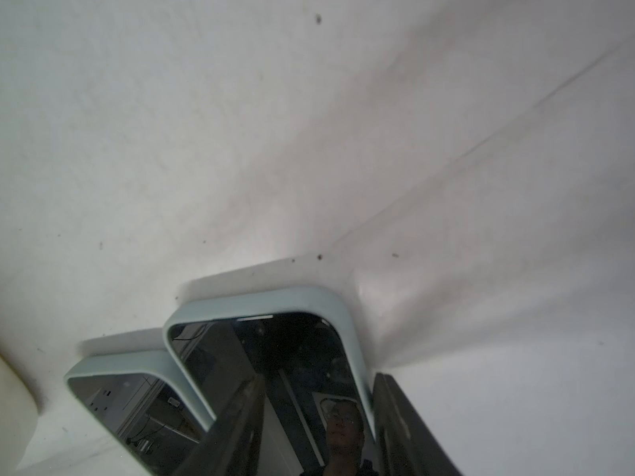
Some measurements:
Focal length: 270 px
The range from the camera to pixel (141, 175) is 8 cm.
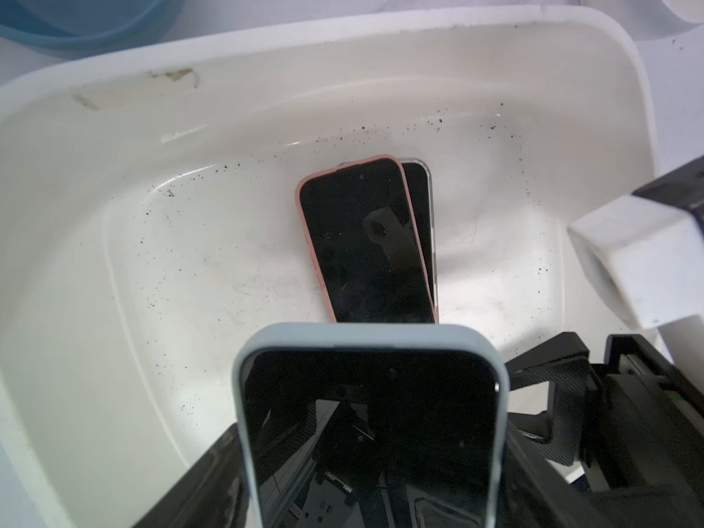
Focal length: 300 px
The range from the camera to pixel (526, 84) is 21 cm.
